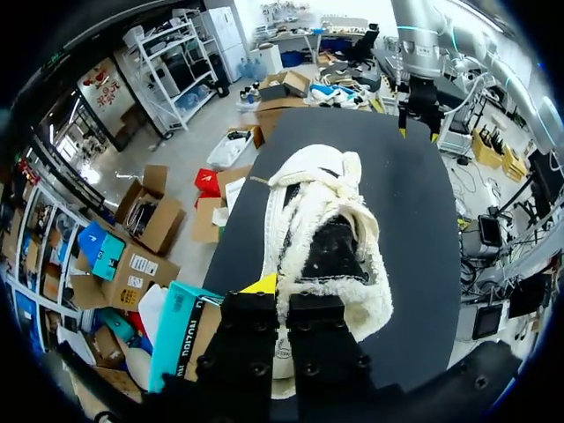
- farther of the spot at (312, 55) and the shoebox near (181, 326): the spot at (312, 55)
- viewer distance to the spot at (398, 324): 29.9cm
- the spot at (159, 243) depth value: 115.2cm
